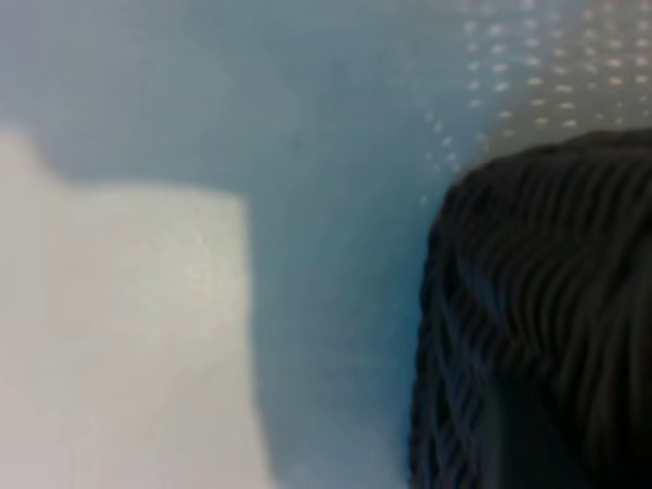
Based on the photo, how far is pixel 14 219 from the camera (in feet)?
0.398

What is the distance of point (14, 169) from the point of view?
117 millimetres

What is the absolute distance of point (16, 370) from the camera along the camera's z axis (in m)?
0.136
